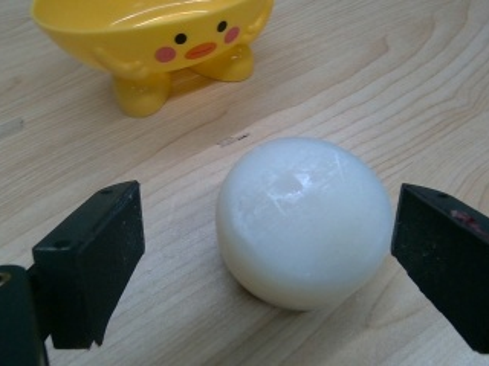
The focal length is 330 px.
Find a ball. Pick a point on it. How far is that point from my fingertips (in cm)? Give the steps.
Where the fingertips would meet: at (263, 205), depth ≈ 11.4 cm
Ball: at (303, 221), depth ≈ 11.2 cm
Forward = object depth - fingertip depth = 11.2 - 11.4 = -0.2 cm
Right of the fingertips ≈ 1.3 cm
Down from the fingertips ≈ 0.6 cm
Distance = √(forward² + right² + down²) = √((-0.2)² + 1.3² + 0.6²) = 1.4 cm
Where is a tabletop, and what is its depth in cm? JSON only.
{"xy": [446, 98], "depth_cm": 20.1}
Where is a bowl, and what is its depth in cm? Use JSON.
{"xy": [152, 35], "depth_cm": 14.3}
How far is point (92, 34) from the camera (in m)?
0.14
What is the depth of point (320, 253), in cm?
10.9
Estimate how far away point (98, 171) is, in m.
0.17
